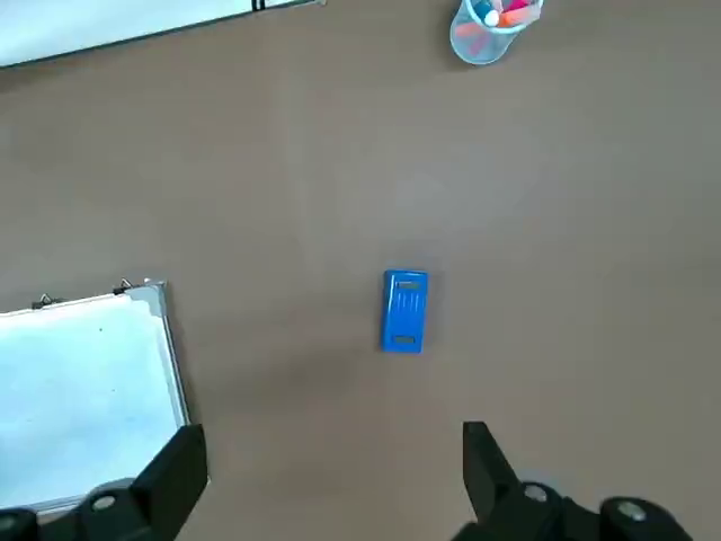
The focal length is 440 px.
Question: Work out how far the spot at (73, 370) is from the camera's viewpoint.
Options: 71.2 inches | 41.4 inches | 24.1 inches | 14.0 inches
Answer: 24.1 inches

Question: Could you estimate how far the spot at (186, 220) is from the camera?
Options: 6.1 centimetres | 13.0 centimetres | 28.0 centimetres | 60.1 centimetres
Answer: 60.1 centimetres

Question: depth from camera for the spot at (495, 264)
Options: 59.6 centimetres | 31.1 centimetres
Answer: 59.6 centimetres

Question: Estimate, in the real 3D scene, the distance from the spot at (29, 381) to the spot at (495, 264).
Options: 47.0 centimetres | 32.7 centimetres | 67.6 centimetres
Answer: 67.6 centimetres

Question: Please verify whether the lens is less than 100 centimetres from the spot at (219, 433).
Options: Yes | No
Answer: Yes

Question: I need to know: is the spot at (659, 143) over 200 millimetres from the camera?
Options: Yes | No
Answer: Yes

